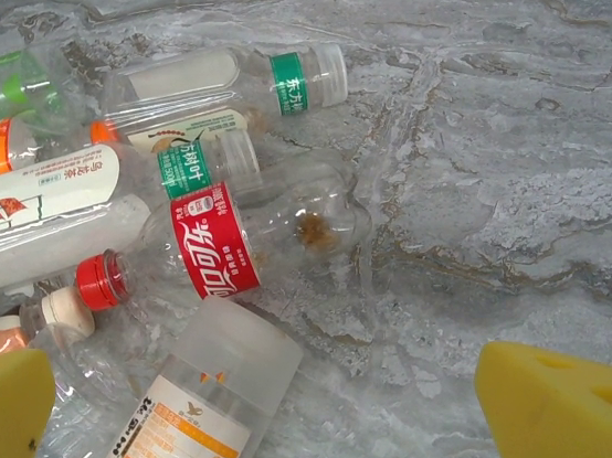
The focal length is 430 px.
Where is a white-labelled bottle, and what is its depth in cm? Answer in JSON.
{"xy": [210, 404], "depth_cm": 17.6}
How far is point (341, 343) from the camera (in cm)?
23.4
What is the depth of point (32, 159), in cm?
28.7
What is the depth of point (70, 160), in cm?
24.9
